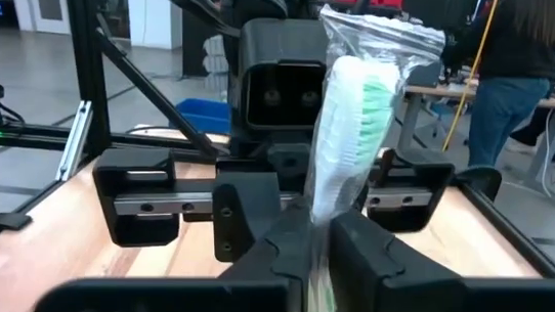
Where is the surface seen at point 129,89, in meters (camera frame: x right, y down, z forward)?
(-1.702, -0.767, 3.804)

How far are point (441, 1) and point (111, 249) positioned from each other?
15.395 ft

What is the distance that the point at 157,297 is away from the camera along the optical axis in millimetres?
35

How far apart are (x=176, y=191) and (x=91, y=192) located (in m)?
0.442

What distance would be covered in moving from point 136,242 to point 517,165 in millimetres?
3598

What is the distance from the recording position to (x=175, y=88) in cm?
376.2

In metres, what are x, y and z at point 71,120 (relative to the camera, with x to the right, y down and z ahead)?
(-1.773, -0.309, 2.840)

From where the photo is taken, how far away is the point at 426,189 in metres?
0.185

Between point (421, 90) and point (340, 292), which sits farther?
point (421, 90)

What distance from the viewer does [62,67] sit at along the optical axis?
171.74 inches

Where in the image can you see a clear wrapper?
[354,121]

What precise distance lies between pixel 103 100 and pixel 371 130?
25.40 inches

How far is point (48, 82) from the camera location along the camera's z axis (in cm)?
373.9

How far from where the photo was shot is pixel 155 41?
4.981 meters

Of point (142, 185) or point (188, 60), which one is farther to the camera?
point (188, 60)

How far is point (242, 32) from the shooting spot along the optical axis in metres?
0.168

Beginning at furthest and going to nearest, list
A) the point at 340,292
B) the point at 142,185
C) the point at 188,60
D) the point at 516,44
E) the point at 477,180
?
the point at 188,60
the point at 516,44
the point at 477,180
the point at 142,185
the point at 340,292

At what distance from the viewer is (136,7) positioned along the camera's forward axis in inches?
188.56
